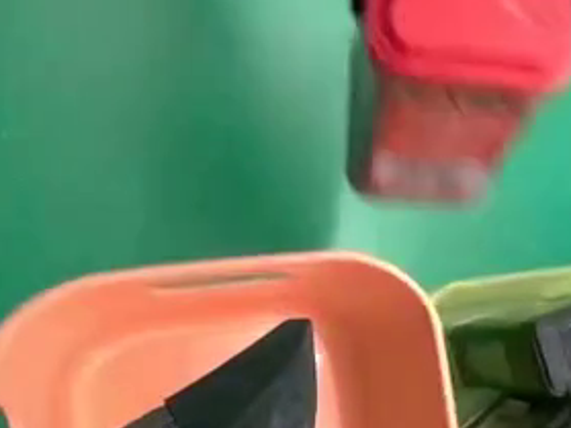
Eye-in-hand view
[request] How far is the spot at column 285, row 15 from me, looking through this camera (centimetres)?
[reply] 33.5 centimetres.
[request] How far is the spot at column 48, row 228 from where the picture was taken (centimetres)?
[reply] 29.5 centimetres.
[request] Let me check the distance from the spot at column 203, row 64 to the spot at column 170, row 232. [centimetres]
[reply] 8.0 centimetres.
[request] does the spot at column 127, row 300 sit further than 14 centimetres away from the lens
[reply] Yes.
